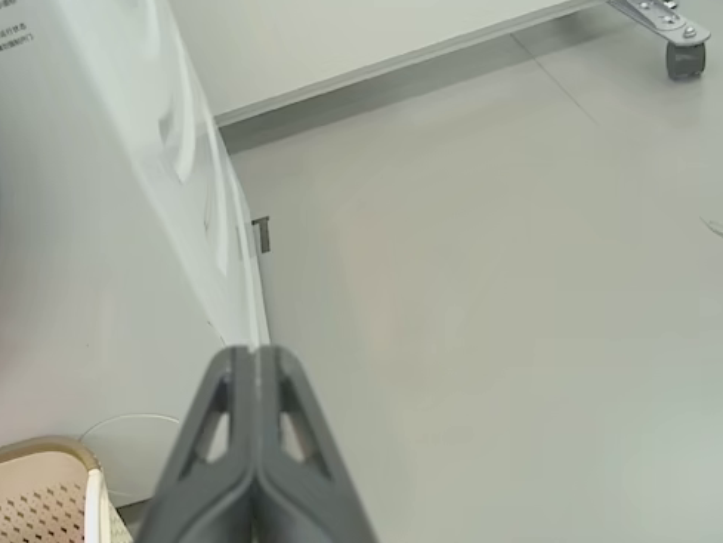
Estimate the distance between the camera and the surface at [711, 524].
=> 52.8 centimeters.
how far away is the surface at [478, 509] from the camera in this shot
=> 56.4 centimeters.
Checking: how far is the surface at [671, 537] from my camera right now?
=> 52.7 centimeters.
